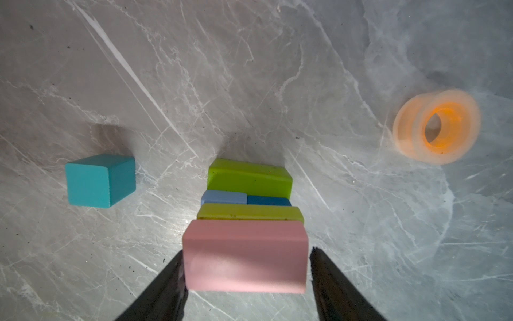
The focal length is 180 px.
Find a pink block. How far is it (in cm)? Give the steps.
Pixel: (239, 255)
Endpoints: (183, 254), (307, 257)
Size in the image = √((307 - 183)² + (257 - 254)²) = 124 px
Actual size ≈ 6.0 cm
Depth = focal length · actual size / size in the image = 180 · 6.0 / 124 = 8.7 cm
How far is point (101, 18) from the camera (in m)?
0.135
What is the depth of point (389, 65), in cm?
14.2
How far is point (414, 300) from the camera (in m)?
0.184
